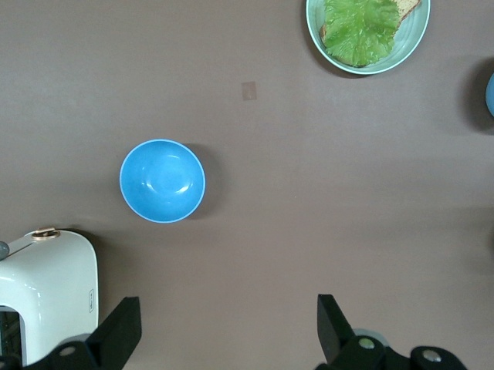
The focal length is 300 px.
Prompt: need width of the blue bowl at (162, 173)
Response: Approx. 13.5 cm

